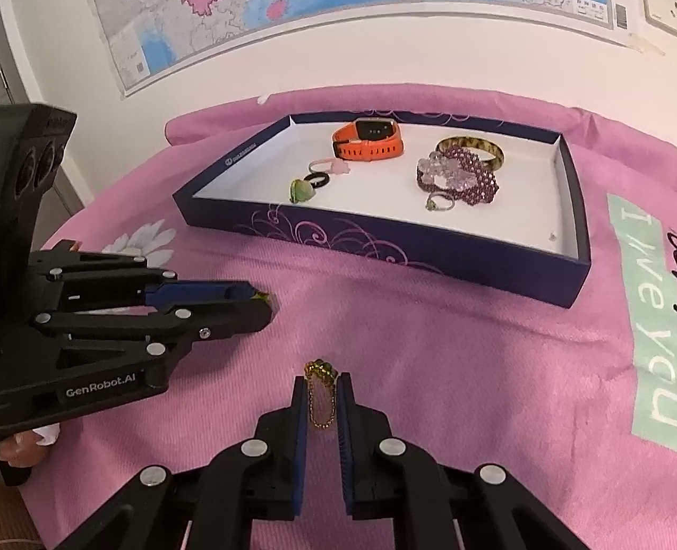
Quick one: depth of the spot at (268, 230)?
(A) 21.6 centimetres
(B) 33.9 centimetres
(A) 21.6 centimetres

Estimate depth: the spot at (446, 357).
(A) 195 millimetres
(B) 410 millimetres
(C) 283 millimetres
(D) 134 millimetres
(D) 134 millimetres

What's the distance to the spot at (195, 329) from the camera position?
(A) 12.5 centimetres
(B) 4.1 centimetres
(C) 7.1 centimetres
(A) 12.5 centimetres

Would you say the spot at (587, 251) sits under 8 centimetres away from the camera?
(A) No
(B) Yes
(A) No

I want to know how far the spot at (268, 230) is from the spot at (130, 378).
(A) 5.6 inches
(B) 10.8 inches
(A) 5.6 inches

